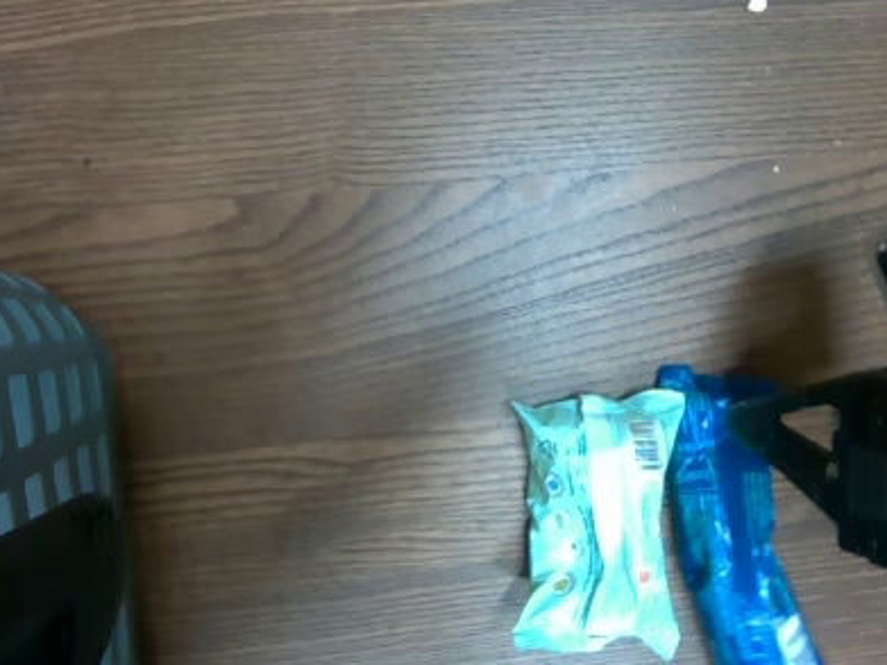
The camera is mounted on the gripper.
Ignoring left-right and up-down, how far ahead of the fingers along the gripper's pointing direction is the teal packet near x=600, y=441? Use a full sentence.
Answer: Only counting the approach direction, the teal packet near x=600, y=441 is forward of the fingertip plane by 21.2 cm.
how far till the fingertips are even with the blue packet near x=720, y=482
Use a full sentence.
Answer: Along the tool axis, the blue packet near x=720, y=482 sits beyond the tool tip by 20.5 cm.
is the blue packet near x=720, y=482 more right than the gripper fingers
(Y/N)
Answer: Y
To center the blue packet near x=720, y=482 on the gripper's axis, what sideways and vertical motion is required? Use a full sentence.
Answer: The sideways and vertical offset from the gripper's axis to the blue packet near x=720, y=482 is 10.6 cm right and 17.3 cm down.
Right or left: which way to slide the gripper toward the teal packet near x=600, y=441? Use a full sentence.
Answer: Relative to my fingers, the teal packet near x=600, y=441 is on my right.
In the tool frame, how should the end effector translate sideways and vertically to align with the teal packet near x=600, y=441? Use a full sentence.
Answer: The sideways and vertical offset from the gripper's axis to the teal packet near x=600, y=441 is 4.8 cm right and 15.4 cm down.
